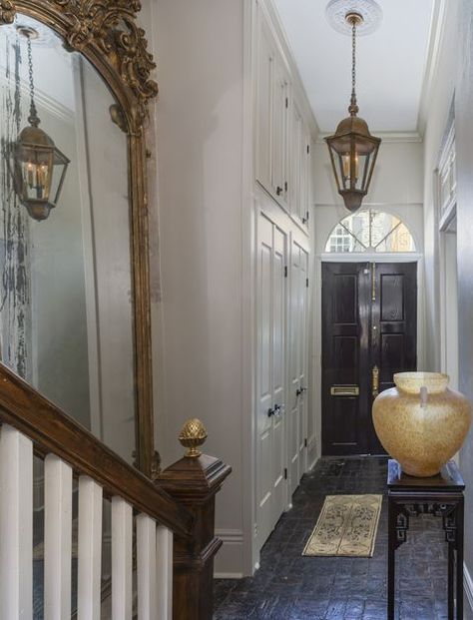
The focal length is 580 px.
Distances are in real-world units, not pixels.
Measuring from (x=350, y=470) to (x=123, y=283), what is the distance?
3.92 m

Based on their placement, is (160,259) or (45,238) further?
(160,259)

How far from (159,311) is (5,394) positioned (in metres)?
2.51

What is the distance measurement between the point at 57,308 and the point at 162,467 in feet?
4.71

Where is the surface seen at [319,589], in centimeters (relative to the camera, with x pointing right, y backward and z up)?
(46, -323, -155)

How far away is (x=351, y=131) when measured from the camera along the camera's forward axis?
3.71m

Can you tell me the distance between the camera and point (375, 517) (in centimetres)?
442

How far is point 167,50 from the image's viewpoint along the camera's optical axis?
3.44m

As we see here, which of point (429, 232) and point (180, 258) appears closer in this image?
point (180, 258)

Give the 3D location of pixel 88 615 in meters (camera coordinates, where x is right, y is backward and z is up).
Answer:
(-0.29, -1.13, -0.59)

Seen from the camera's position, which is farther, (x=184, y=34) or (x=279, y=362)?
(x=279, y=362)

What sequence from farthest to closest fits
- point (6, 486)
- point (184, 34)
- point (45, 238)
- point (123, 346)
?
point (184, 34) → point (123, 346) → point (45, 238) → point (6, 486)

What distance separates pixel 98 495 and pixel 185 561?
448mm

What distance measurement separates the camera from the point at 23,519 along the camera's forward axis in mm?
967

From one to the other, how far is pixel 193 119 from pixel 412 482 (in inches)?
94.9

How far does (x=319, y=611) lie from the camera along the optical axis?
2975 mm

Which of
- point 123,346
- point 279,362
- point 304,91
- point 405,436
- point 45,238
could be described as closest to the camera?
point 405,436

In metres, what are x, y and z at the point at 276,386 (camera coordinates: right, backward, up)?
(0.29, -4.25, -0.56)

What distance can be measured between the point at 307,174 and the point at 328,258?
3.52 feet

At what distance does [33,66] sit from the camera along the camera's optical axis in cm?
215

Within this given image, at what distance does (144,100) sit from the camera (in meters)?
3.10

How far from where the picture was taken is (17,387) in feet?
3.07

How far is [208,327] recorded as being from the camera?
3396mm
